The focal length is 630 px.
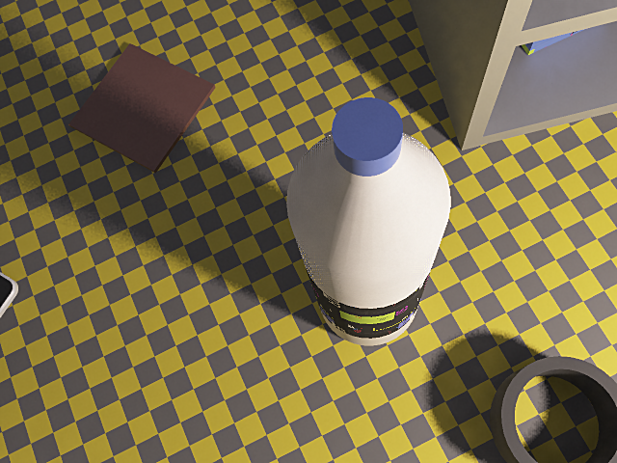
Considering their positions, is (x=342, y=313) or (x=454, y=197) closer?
(x=342, y=313)

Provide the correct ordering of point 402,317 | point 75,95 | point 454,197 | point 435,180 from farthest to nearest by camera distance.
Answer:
point 75,95 > point 454,197 > point 402,317 > point 435,180

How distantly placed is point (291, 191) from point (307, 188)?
22 millimetres

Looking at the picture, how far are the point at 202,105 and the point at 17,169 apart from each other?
0.20 meters

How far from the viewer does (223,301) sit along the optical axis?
22.40 inches

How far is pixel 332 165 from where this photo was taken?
29.1cm

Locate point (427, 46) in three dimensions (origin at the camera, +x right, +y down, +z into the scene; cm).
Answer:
(11.8, -18.3, 62.5)

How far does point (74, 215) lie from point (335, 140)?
420mm

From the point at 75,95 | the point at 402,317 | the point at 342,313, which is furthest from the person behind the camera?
the point at 75,95

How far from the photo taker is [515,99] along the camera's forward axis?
58.8 centimetres

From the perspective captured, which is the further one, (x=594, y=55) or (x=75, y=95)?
(x=75, y=95)

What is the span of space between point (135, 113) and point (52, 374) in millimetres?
263

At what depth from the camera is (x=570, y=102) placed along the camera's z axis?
0.58 metres

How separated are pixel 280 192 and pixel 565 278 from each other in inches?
10.51

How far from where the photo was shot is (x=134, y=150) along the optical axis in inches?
24.44

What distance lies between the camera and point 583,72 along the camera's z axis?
591 mm

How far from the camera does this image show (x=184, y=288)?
57.6 centimetres

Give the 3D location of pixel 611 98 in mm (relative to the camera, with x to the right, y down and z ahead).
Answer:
(279, -122, 580)

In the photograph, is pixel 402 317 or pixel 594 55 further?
pixel 594 55

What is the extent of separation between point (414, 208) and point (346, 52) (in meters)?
0.38

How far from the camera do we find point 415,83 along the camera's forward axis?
2.044 ft

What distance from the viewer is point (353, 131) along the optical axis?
26.6 centimetres

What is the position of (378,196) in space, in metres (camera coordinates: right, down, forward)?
(0.032, -0.016, 0.288)
